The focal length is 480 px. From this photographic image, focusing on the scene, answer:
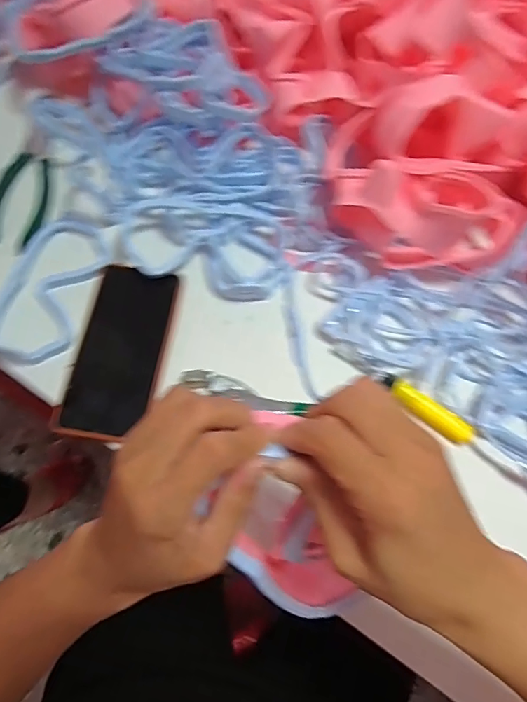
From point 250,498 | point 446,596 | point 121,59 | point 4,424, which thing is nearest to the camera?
point 446,596

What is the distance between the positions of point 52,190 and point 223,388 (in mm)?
283

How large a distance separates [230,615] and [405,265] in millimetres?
469

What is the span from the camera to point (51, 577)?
0.26m

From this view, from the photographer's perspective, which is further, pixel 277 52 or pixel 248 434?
pixel 277 52

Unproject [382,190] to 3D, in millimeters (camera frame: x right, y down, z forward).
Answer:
(101, -137, 417)

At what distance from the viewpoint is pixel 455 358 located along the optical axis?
435mm

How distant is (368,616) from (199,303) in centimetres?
30.1

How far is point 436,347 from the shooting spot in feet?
1.42

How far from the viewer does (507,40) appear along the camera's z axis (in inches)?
18.10

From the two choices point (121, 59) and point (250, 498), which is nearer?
point (250, 498)

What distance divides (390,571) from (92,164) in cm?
46.9

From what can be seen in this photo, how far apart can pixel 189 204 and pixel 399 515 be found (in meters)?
0.36

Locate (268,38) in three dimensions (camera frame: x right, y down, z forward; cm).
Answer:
(0.4, -31.7, 49.3)

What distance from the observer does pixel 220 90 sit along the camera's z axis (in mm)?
462

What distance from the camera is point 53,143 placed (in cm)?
50.8

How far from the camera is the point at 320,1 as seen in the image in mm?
495

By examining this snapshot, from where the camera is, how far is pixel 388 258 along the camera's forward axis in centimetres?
45.3

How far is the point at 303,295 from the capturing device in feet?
1.51

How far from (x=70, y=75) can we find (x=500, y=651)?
0.69 m

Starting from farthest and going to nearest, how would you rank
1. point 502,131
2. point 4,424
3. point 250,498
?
point 4,424 → point 502,131 → point 250,498

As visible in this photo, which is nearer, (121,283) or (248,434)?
(248,434)

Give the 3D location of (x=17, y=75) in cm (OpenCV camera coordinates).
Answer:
(-28.4, -31.8, 54.8)
